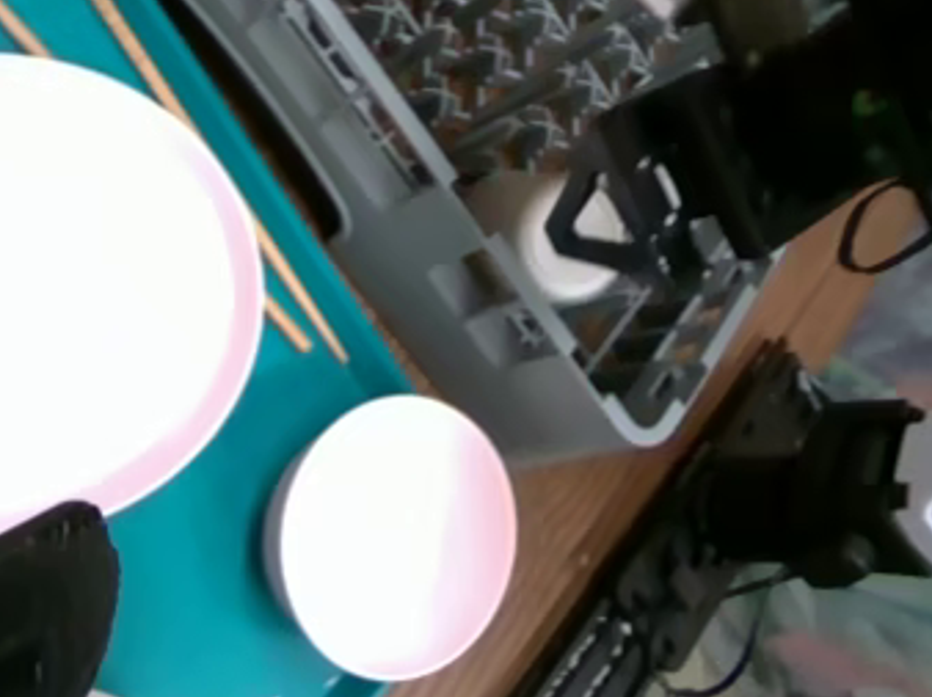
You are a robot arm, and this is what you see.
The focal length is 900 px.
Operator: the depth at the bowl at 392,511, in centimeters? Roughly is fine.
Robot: ~40 cm
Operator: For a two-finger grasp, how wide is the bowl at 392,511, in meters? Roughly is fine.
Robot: ~0.12 m
